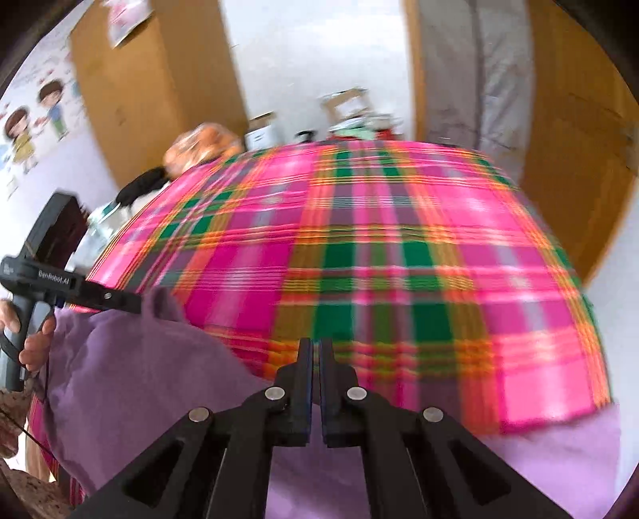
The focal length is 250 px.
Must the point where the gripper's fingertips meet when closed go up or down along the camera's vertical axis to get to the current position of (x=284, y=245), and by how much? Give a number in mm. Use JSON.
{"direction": "up", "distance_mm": 73}

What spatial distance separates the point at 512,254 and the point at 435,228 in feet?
0.303

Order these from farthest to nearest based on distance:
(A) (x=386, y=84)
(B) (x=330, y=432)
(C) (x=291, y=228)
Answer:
(A) (x=386, y=84)
(C) (x=291, y=228)
(B) (x=330, y=432)

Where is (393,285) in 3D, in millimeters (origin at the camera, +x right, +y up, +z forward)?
(63, -4, 195)

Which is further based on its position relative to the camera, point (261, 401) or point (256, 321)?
point (256, 321)

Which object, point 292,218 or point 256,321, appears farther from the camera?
point 292,218

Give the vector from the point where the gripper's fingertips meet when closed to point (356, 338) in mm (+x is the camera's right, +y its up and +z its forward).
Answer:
(27, -4, 39)

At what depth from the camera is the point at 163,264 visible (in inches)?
10.69

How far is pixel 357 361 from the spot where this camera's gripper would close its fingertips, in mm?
41

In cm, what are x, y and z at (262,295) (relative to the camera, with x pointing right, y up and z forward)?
(-4.7, -1.3, 20.9)

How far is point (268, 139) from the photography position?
1.188m

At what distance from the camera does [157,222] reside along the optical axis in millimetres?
362

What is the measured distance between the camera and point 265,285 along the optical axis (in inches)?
8.54

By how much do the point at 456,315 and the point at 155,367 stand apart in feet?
0.770

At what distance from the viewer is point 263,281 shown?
8.70 inches

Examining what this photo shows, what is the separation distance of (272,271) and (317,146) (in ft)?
1.207

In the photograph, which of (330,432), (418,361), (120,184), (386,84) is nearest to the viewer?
(330,432)

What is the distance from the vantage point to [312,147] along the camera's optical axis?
0.464 m

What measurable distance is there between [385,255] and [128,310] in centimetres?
24.3

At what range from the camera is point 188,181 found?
0.475 m

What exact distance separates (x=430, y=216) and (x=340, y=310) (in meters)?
0.158

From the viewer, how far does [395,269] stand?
20.6 cm

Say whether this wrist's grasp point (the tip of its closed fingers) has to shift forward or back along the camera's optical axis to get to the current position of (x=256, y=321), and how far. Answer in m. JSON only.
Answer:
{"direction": "forward", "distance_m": 0.062}

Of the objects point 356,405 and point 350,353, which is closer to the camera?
point 356,405

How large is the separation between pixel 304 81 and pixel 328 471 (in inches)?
57.95

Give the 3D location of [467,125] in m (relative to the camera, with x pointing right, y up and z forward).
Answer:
(0.943, 0.973, 1.089)

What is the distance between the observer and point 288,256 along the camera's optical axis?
0.238 meters
